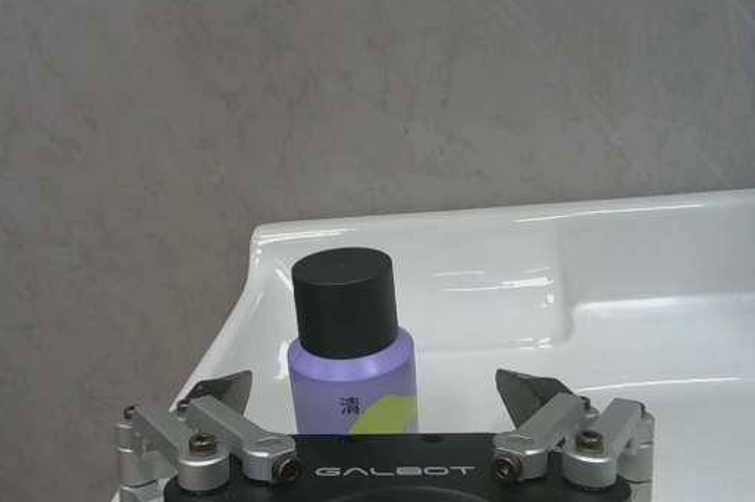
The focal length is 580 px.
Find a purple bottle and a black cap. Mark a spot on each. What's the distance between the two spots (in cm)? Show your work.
Purple bottle: at (351, 354), depth ≈ 17.9 cm
Black cap: at (345, 295), depth ≈ 17.5 cm
Offset in the image plane ≈ 1.9 cm
Depth offset = 17.9 − 17.5 = 0.4 cm
Distance = √(offset in the image plane² + depth offset²) = √(1.9² + 0.4²) = 1.9 cm
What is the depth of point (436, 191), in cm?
41.1
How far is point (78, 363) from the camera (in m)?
0.487
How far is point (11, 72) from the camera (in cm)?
40.7
